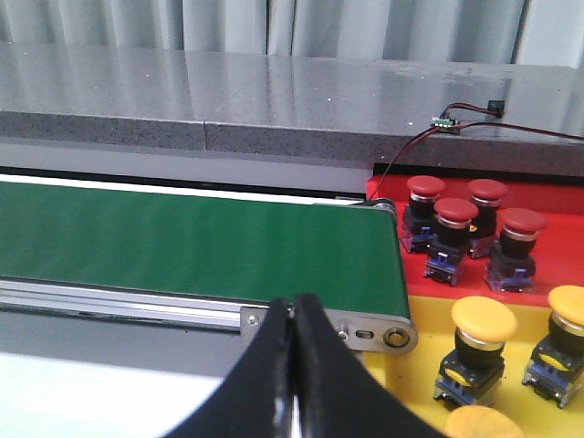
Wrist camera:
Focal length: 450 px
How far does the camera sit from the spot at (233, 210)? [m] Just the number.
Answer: 0.412
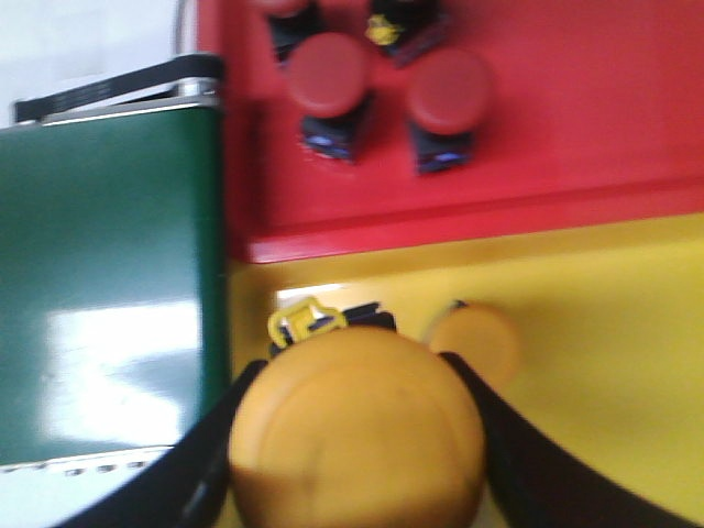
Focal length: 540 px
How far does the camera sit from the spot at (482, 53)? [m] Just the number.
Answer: 0.315
